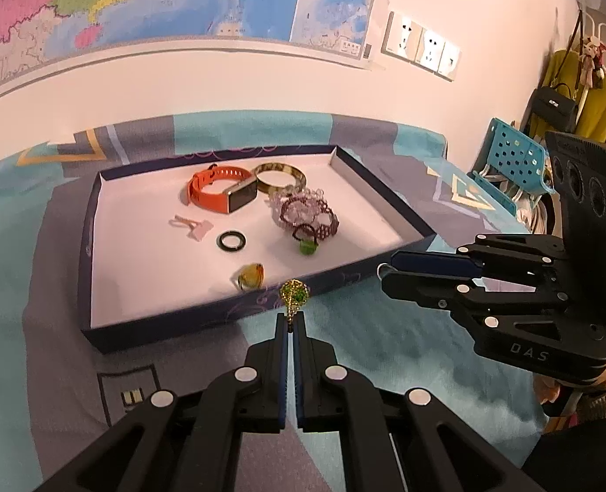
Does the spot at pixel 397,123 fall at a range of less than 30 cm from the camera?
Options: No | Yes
No
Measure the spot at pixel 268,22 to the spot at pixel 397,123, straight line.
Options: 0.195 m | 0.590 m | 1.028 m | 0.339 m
0.339 m
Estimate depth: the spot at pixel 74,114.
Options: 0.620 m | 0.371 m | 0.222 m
0.222 m
